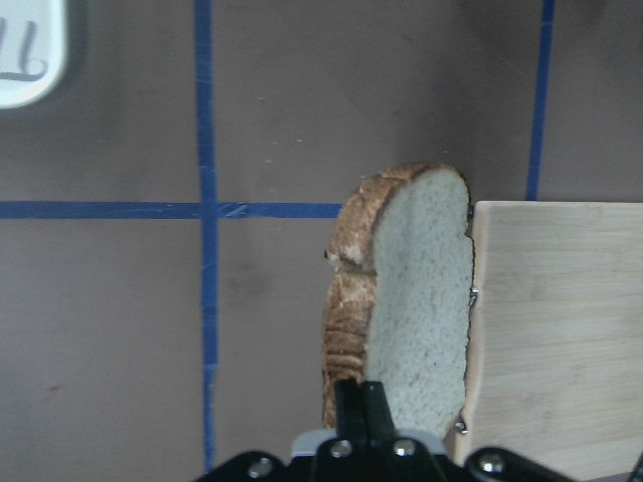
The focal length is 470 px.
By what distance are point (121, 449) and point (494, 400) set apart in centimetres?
26.6

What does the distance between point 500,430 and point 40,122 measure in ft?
1.234

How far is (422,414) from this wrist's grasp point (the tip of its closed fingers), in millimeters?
43

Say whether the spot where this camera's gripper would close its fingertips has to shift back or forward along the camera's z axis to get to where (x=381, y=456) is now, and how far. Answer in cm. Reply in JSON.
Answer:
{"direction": "back", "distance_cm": 4.9}

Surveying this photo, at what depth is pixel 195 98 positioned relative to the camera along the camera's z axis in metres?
0.276

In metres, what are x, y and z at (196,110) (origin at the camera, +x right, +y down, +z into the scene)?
(-0.075, -0.077, 0.277)

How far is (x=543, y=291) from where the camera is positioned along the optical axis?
0.348 m

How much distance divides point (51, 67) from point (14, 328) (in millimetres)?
150

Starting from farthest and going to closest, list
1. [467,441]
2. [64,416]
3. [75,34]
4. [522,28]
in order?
[467,441] → [522,28] → [64,416] → [75,34]

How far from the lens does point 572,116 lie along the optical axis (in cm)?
34.8

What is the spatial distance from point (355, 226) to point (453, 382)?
9.8cm

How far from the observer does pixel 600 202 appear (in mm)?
368

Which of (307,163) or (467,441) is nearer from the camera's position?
(307,163)

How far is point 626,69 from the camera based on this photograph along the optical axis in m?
0.354

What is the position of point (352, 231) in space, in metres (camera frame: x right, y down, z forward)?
(0.009, -0.003, 0.154)

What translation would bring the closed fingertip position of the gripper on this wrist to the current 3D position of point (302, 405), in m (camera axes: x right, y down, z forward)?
(-0.026, 0.058, 0.169)

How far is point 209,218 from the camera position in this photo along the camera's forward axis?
0.290 metres

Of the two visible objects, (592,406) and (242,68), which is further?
(592,406)

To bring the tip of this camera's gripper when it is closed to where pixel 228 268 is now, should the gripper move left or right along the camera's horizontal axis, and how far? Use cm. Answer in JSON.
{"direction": "left", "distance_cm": 7.2}

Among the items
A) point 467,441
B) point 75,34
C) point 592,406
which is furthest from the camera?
point 592,406

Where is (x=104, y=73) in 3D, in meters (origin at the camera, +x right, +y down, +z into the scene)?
(-0.122, -0.094, 0.261)

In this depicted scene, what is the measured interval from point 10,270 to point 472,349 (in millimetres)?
308

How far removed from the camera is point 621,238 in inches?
14.25

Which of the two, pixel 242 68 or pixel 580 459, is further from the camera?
pixel 580 459

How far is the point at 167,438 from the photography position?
0.307 metres

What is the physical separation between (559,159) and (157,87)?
286 mm

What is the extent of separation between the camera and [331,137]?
11.89 inches
